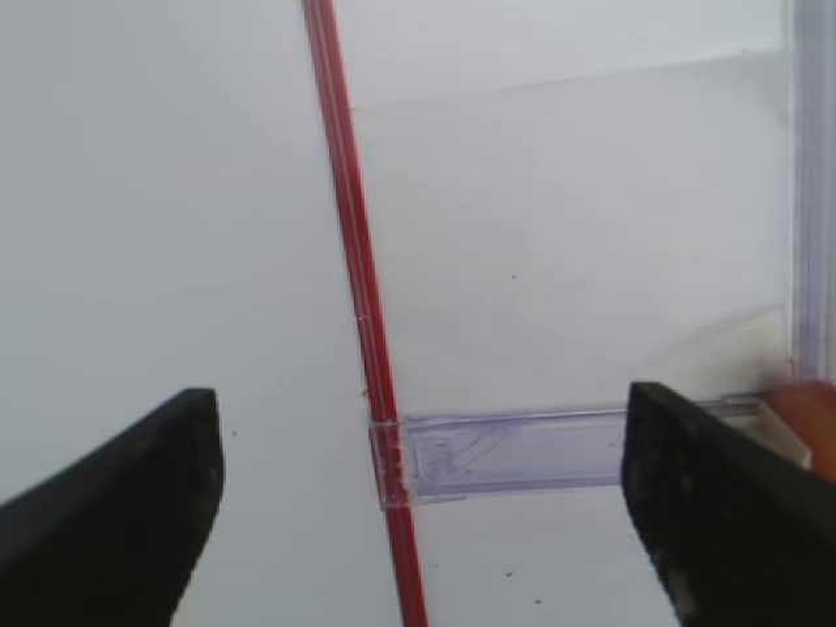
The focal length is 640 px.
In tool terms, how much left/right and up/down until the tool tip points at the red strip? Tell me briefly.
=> Shift 1.4 inches to the left and 2.9 inches up.
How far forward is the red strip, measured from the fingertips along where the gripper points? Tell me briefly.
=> Roughly 5.7 inches ahead of the tips.
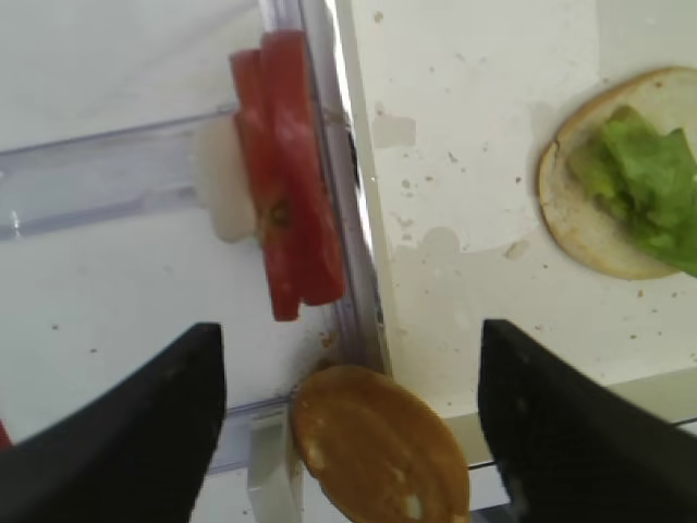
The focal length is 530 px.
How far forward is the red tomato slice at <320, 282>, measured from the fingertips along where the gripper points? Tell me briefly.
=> Roughly 2.0 inches ahead of the tips.
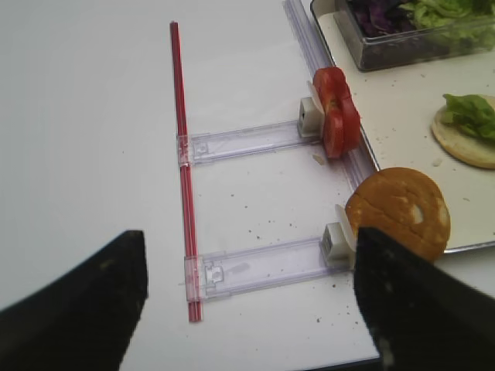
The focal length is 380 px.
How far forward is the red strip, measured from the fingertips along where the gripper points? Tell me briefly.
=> Roughly 9.9 inches ahead of the tips.
